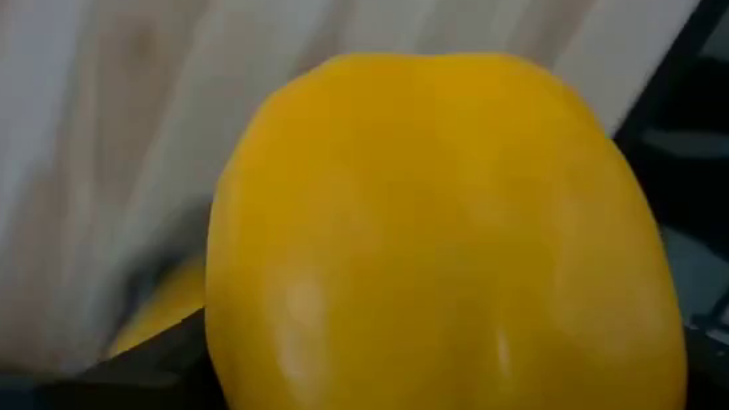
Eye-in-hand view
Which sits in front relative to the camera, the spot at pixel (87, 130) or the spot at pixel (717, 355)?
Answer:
spot at pixel (717, 355)
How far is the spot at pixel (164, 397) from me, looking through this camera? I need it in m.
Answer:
0.051
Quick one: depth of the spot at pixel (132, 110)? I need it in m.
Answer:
0.201
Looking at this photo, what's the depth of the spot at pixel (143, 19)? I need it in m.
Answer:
0.190
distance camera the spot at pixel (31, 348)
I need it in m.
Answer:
0.230
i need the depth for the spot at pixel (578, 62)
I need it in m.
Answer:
0.244
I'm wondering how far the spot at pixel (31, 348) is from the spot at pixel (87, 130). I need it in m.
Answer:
0.126
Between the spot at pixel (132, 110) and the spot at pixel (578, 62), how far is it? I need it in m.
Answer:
0.238
